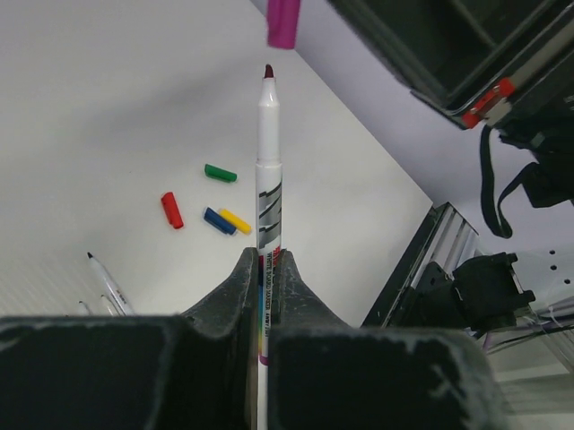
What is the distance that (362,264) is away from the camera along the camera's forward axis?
1.670 ft

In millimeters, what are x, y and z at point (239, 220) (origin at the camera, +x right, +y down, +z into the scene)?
(-55, 4, 420)

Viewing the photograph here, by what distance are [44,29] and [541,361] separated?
1.059 metres

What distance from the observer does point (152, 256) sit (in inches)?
13.82

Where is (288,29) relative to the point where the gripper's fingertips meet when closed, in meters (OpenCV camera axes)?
(0.000, -0.085, -0.026)

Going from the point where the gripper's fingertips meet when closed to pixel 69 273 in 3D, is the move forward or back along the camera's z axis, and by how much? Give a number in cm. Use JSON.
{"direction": "forward", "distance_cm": 15.5}

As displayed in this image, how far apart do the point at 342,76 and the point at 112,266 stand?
1.903 ft

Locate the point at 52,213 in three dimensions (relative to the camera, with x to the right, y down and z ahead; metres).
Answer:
(-0.216, -0.004, 0.321)

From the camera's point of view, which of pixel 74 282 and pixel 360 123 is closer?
pixel 74 282

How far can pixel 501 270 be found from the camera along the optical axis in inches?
16.29

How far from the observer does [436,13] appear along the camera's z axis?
0.117m

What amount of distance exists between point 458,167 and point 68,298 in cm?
66.6

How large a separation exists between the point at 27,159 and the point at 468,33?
37.6cm

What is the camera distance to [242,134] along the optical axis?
0.505m

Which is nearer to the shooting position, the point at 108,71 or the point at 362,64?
the point at 108,71

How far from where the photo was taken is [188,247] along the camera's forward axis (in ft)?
1.235

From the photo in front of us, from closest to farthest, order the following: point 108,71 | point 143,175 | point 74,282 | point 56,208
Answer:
point 74,282 → point 56,208 → point 143,175 → point 108,71

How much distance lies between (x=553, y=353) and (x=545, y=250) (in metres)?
0.497

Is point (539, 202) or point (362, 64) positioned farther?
point (362, 64)

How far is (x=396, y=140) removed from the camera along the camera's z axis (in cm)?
71.7

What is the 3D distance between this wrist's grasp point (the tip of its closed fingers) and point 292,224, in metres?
0.324

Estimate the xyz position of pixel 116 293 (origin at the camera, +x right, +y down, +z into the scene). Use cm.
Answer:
(-15.3, 6.8, 31.4)

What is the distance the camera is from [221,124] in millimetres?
491

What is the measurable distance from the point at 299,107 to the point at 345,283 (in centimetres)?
32.0

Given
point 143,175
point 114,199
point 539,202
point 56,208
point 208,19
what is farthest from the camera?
point 208,19

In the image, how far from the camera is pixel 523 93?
124 mm

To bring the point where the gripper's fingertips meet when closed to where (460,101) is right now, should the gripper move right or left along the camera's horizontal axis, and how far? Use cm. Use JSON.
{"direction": "right", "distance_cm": 6.3}
